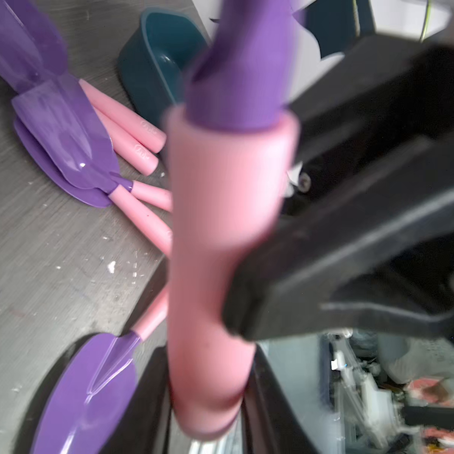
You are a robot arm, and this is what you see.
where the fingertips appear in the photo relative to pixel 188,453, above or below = above
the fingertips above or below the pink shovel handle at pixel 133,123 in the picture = below
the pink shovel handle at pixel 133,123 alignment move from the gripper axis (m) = left 0.074, then up 0.049
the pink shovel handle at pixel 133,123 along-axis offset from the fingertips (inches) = 9.0
